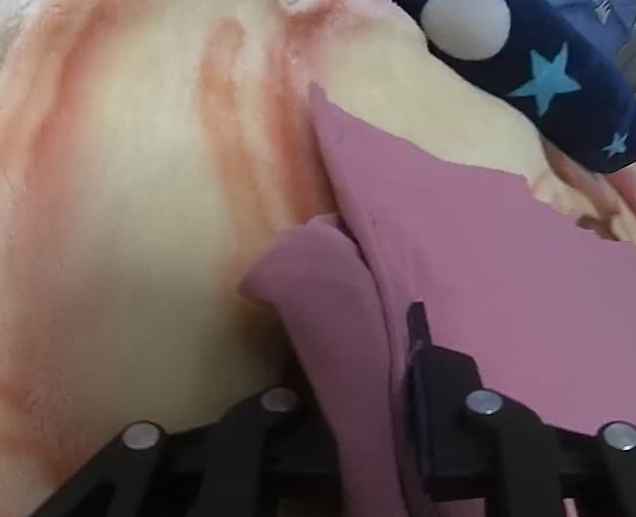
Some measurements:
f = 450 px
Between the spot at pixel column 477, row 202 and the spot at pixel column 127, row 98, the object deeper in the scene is the spot at pixel column 477, row 202.
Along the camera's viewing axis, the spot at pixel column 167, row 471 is seven centimetres out.
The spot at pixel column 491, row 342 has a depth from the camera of fourteen centimetres.
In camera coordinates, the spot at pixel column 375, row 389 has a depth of nine centimetres.
